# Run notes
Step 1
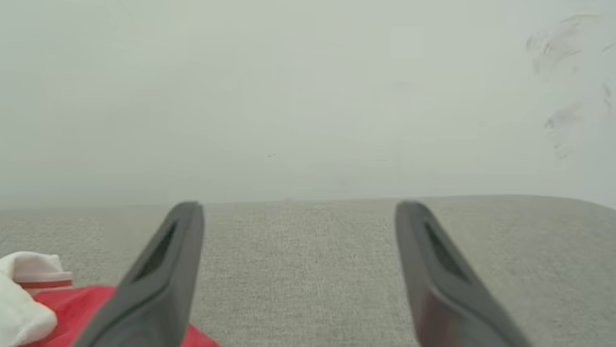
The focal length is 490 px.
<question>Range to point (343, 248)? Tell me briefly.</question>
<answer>Depth: 37.5 cm.</answer>
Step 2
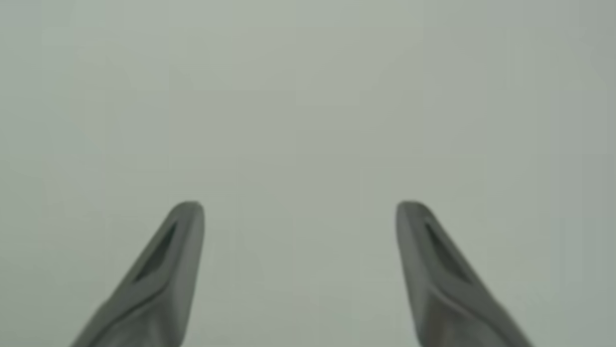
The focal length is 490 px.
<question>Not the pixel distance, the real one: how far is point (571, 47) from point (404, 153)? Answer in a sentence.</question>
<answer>My estimate is 20.4 cm.</answer>
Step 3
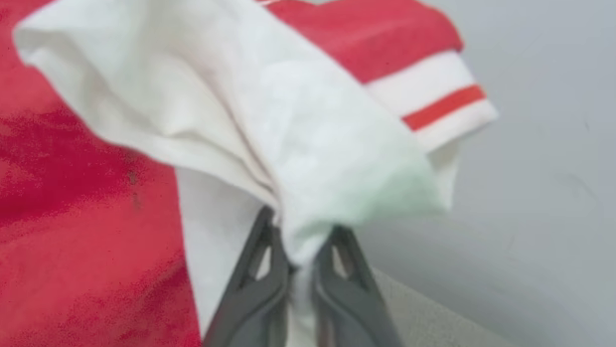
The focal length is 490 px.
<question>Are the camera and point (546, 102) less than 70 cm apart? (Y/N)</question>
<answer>Y</answer>
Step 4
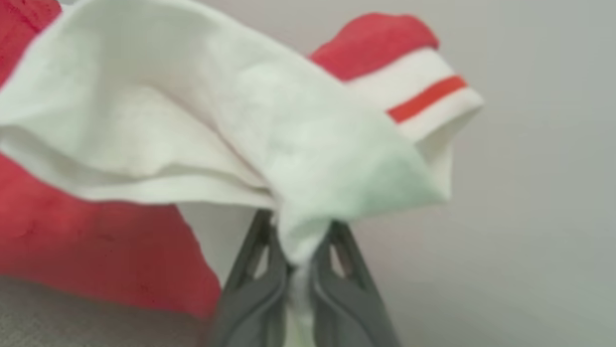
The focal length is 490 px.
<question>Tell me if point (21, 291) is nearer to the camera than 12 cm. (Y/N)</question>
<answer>N</answer>
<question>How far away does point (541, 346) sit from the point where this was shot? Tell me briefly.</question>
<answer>41.6 cm, roughly.</answer>
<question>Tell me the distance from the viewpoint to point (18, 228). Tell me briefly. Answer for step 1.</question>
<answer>Close to 41.2 cm.</answer>
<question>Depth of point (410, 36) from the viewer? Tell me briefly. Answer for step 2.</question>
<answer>53.1 cm or so.</answer>
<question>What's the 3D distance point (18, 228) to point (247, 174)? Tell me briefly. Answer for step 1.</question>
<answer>Around 28.6 cm.</answer>
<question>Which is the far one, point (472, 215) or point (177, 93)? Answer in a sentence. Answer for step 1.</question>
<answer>Point (177, 93) is farther.</answer>
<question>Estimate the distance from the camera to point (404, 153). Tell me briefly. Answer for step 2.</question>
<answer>Roughly 53.6 cm.</answer>
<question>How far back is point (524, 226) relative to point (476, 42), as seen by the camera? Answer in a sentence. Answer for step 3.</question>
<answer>Point (524, 226) is farther by 10.6 cm.</answer>
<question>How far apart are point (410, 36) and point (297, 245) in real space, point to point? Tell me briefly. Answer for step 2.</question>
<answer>~26.3 cm</answer>
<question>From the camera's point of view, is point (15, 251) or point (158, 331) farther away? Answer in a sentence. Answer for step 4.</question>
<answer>Point (158, 331), it's more distant.</answer>
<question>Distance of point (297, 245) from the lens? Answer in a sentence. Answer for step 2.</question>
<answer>The depth is 55.3 cm.</answer>
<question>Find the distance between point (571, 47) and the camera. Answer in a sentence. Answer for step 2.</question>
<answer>That's 51.3 cm.</answer>
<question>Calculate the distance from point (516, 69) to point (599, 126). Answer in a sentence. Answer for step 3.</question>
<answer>I get 8.4 cm.</answer>
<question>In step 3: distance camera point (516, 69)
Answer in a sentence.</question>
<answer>The camera is 38.9 cm from point (516, 69).</answer>
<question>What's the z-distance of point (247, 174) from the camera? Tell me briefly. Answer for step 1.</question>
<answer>About 63.2 cm.</answer>
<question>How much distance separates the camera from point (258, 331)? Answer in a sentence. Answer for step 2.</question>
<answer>The depth is 56.2 cm.</answer>
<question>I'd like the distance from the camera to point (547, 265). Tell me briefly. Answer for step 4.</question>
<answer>About 37.6 cm.</answer>
